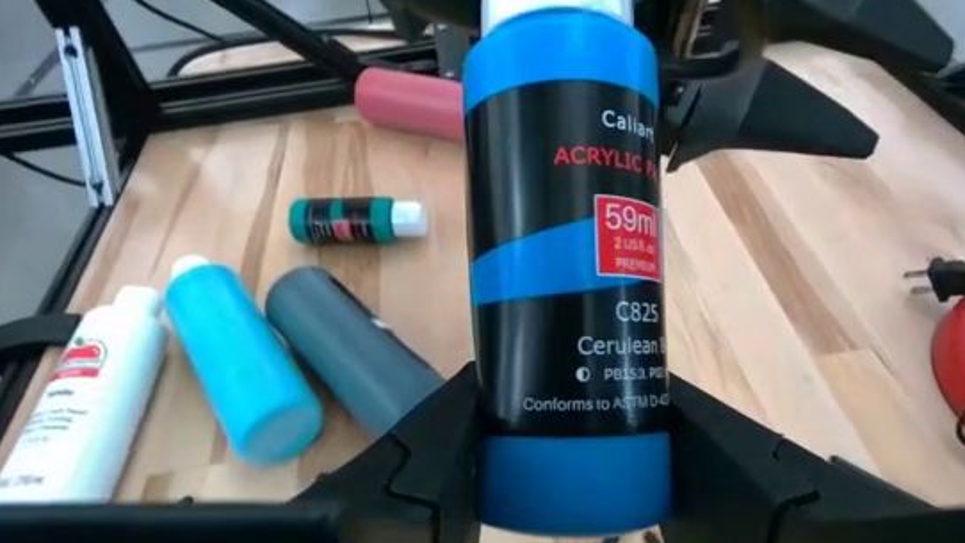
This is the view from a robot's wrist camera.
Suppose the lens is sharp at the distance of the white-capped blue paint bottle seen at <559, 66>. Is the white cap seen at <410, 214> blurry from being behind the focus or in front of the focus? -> behind the focus
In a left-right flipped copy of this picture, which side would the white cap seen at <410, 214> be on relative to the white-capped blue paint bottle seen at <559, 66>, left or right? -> right
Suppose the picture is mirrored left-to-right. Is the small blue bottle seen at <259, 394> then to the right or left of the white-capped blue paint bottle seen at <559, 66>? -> right
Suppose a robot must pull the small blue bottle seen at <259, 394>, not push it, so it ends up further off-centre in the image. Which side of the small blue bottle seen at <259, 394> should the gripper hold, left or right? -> left
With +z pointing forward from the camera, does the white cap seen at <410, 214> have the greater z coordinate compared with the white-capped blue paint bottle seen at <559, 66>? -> yes
